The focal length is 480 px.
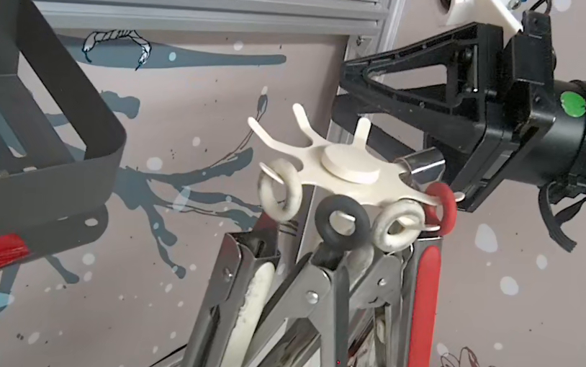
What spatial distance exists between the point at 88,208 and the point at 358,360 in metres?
0.154

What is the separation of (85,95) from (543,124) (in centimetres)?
23.0

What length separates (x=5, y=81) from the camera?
0.318m

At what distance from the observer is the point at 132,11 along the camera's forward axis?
36.1cm

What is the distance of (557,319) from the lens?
1.741ft

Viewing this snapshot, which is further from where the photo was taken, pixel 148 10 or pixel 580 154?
pixel 148 10

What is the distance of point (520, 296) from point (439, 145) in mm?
377

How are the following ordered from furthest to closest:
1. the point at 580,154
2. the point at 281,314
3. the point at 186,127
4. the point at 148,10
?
1. the point at 186,127
2. the point at 148,10
3. the point at 580,154
4. the point at 281,314

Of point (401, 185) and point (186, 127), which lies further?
point (186, 127)

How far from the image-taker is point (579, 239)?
1.641 feet

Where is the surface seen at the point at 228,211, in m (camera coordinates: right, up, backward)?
(-0.080, -0.038, -0.649)

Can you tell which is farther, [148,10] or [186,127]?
[186,127]

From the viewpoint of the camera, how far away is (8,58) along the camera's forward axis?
315 millimetres

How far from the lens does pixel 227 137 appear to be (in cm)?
58.5

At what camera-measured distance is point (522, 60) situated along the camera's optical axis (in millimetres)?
236

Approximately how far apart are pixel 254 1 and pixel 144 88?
0.130 m

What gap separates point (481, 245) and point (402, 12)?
27.9 centimetres

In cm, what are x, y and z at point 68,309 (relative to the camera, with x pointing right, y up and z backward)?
(-23.0, -12.6, -52.2)

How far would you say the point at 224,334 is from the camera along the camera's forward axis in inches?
8.06

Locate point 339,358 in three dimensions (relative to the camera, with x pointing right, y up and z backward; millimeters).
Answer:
(21, -73, -205)

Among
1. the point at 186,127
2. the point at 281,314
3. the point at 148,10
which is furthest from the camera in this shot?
the point at 186,127

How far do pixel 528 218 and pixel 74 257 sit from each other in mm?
489

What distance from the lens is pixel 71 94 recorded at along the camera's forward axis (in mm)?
279
